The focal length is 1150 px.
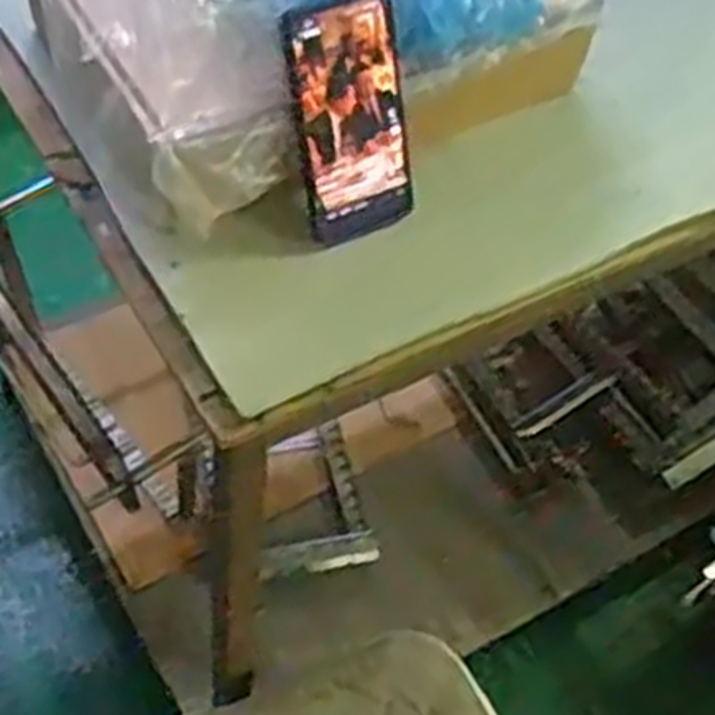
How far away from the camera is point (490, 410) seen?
1.55 meters

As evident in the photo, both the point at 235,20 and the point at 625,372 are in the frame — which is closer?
the point at 235,20

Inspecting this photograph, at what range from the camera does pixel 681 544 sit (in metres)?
1.52

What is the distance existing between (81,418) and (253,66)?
680mm

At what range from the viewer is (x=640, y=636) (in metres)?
1.49

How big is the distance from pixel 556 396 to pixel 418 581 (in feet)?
1.03

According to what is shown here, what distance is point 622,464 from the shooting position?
1542 mm

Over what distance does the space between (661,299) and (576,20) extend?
78.6 cm

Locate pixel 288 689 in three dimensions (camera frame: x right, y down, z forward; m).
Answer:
(-0.059, 0.286, 0.988)

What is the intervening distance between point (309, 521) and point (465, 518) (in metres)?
0.21

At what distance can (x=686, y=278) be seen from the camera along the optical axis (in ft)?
5.07

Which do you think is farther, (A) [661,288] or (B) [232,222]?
(A) [661,288]

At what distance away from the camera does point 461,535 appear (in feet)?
4.92

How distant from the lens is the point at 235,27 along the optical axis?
0.71m

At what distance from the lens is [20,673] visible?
4.486 ft

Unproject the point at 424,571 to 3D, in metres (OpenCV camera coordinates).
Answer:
(0.086, 0.272, 1.467)

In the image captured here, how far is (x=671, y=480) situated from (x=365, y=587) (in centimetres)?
43.1

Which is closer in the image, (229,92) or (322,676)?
(229,92)

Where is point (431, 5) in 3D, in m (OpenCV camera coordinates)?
(0.049, -0.231, 0.757)

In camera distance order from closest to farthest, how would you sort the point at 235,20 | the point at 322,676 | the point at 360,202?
the point at 235,20
the point at 360,202
the point at 322,676

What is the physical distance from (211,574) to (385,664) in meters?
0.38

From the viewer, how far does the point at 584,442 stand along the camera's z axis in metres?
1.55

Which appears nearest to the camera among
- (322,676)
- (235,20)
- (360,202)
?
(235,20)
